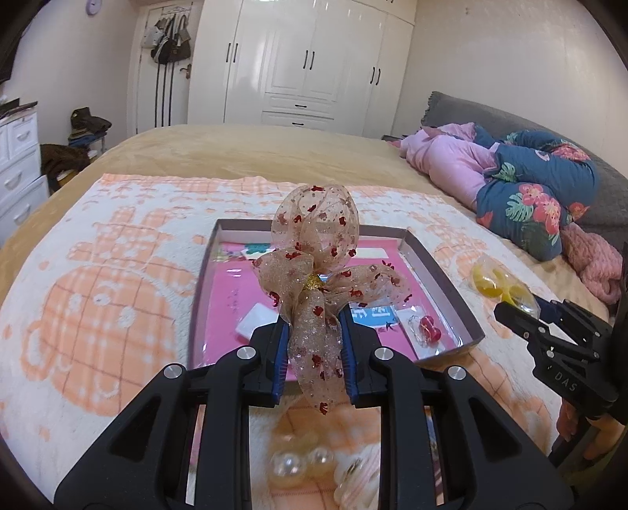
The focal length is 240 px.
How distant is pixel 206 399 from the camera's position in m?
0.060

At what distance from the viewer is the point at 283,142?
991 millimetres

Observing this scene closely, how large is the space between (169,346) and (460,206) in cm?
89.6

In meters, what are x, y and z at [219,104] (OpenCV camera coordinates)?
(-0.958, -1.480, 2.014)

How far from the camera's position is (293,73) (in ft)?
6.621

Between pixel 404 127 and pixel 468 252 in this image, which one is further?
pixel 404 127

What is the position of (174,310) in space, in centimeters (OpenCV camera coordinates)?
(-14.9, 6.4, 22.3)

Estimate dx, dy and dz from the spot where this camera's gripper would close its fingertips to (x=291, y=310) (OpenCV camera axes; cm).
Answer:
(-0.9, -0.9, -3.0)

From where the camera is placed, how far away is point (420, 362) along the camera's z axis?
7.36 inches

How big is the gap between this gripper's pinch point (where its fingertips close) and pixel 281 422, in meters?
0.112

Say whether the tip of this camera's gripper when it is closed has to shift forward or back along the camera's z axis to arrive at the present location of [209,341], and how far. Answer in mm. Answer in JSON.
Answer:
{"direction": "forward", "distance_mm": 76}

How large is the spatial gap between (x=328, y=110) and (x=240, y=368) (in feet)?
9.109

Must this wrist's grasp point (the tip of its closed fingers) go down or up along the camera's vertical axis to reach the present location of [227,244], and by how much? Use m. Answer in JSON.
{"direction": "up", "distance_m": 0.042}

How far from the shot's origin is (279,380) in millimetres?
69

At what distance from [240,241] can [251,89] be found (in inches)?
94.15

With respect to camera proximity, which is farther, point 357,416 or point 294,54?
point 294,54

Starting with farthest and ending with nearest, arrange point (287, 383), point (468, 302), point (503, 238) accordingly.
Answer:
point (503, 238)
point (468, 302)
point (287, 383)

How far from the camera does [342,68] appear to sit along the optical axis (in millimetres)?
2077

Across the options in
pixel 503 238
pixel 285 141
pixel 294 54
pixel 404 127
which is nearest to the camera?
pixel 503 238

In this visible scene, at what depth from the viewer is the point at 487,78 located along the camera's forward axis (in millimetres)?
1234

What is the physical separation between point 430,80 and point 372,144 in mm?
1462

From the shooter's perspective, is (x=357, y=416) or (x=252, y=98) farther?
(x=252, y=98)

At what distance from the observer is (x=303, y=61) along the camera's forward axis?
1948 mm

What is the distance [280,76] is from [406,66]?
1.559 meters

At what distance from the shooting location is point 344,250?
0.368ft

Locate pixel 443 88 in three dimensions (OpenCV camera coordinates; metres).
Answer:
(1.296, -1.610, 1.752)

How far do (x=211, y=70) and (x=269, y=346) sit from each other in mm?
2674
